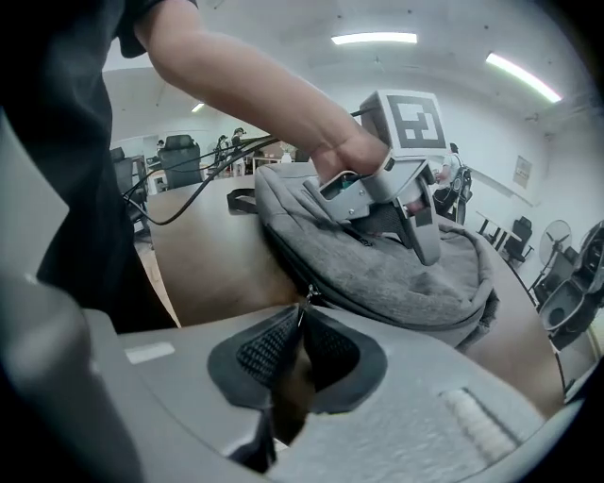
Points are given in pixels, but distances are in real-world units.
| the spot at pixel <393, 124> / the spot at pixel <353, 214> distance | 0.092m |
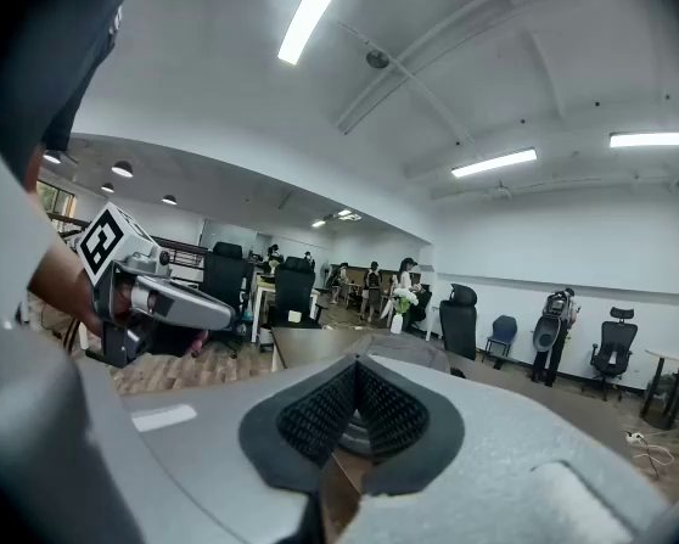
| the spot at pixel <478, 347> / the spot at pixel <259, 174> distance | 4.311m |
